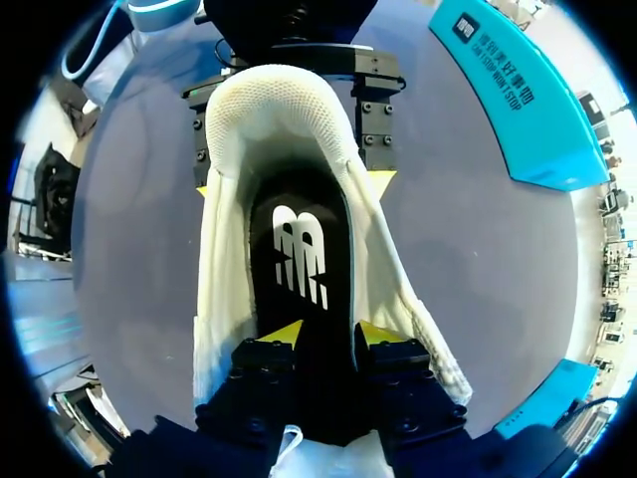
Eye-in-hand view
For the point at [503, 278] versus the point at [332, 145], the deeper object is the point at [503, 278].
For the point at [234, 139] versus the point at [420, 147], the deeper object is the point at [420, 147].
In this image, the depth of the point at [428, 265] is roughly 16.8 centimeters.
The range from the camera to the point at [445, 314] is 16.7 centimeters.
